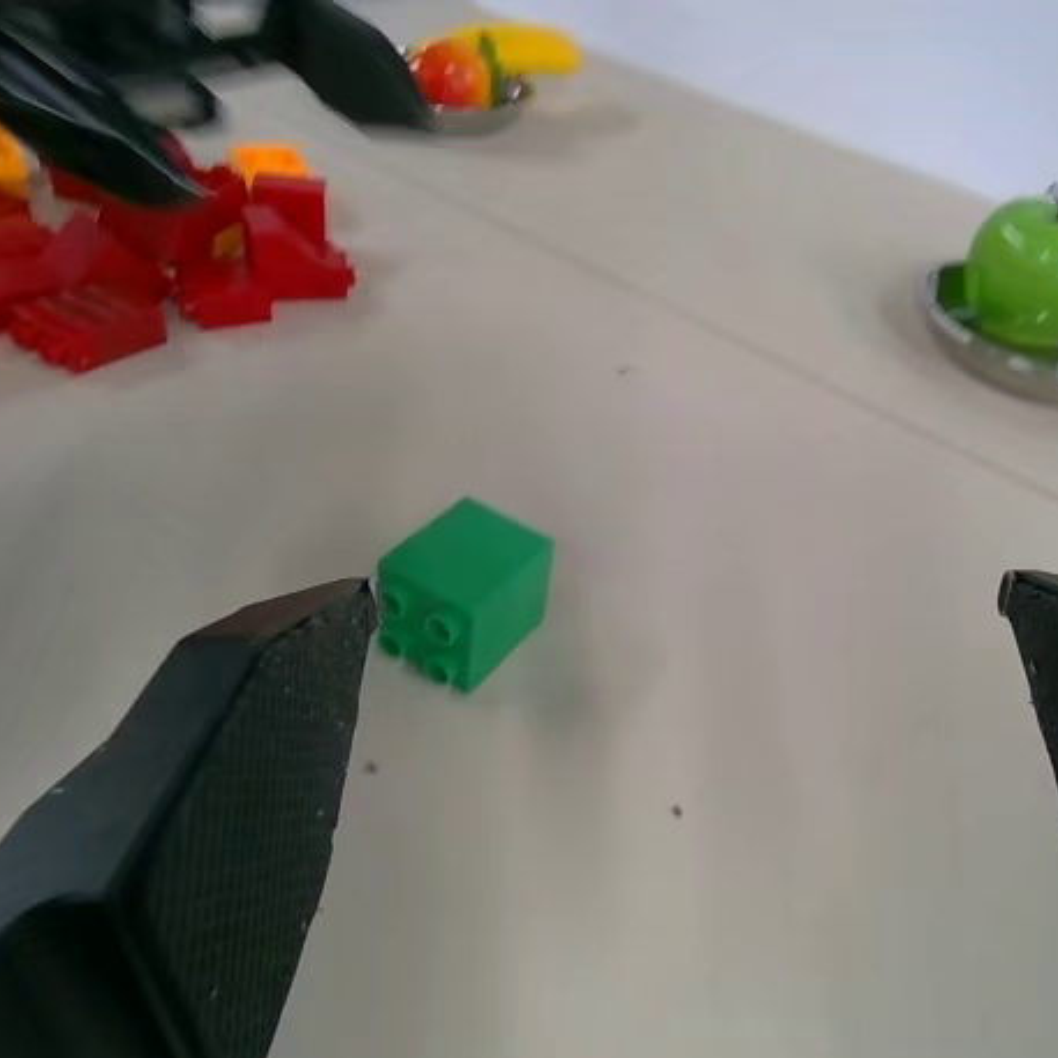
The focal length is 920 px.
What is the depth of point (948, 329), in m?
0.459
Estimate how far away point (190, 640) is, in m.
0.076
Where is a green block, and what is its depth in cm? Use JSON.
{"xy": [464, 593], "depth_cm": 23.0}
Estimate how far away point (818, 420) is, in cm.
39.0
